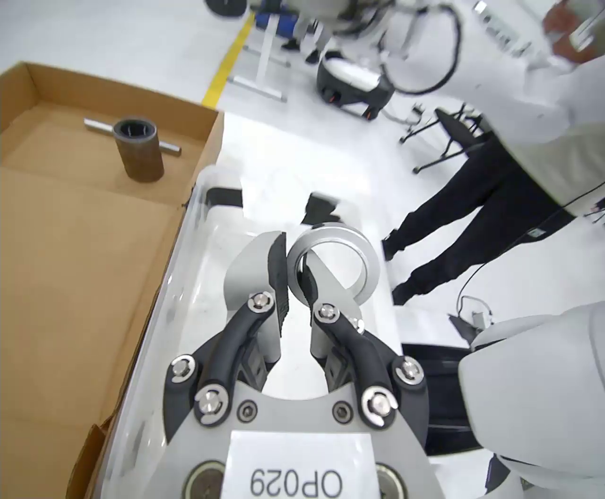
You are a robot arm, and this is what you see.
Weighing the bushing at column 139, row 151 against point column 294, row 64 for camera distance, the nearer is the bushing at column 139, row 151.
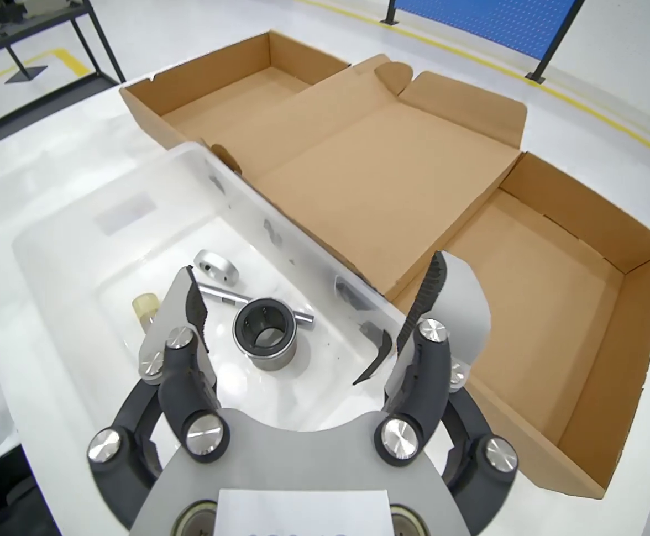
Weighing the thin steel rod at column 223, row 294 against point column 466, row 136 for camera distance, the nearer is the thin steel rod at column 223, row 294.
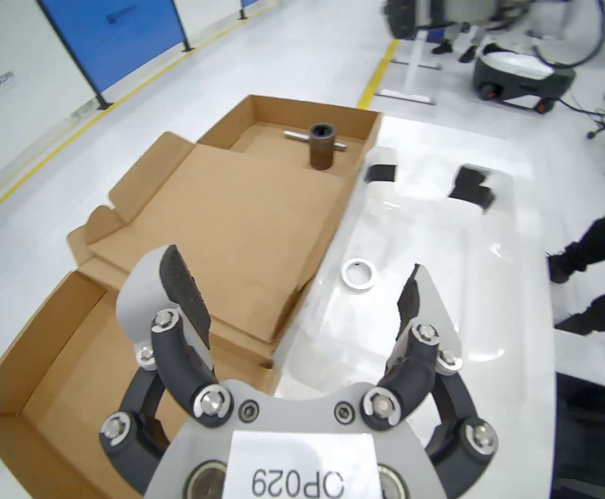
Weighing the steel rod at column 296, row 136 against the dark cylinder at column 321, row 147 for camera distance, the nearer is the dark cylinder.
